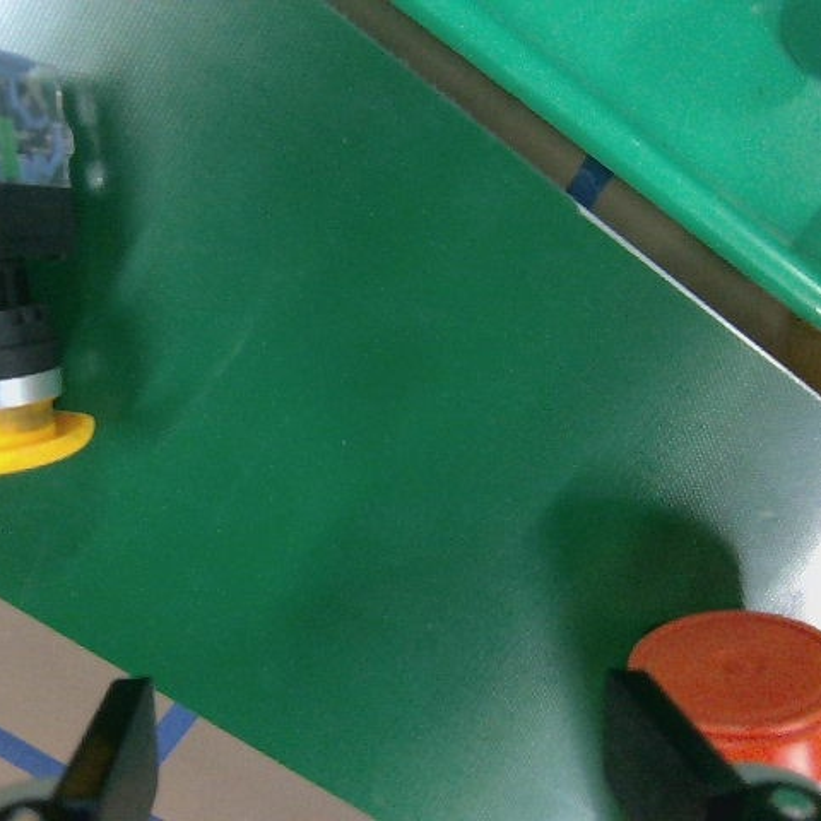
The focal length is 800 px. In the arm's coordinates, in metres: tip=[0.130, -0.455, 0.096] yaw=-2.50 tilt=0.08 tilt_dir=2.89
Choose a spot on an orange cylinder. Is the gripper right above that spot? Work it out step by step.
Orange cylinder: pixel (763, 683)
Spot straight below the gripper: (358, 623)
Error right in the image ≈ 0.082 m
Error up in the image ≈ -0.002 m
Image right, in the arm's axes = (cos(yaw), sin(yaw)) = (cos(-2.50), sin(-2.50)) = (-0.801, -0.598)
Image up, in the arm's axes = (-sin(yaw), cos(yaw)) = (0.598, -0.801)
Move = error right × image right + error up × image up = 0.082 × (-0.801, -0.598) + (-0.002) × (0.598, -0.801) = (-0.067, -0.047) m
Goal = tip + move = (0.130, -0.455) + (-0.067, -0.047) = (0.063, -0.502) m
Length of the move = √((-0.067)² + (-0.047)²) = 0.082 m
Lined up (within 0.02 m)? 0.082 ≥ 0.02, so no
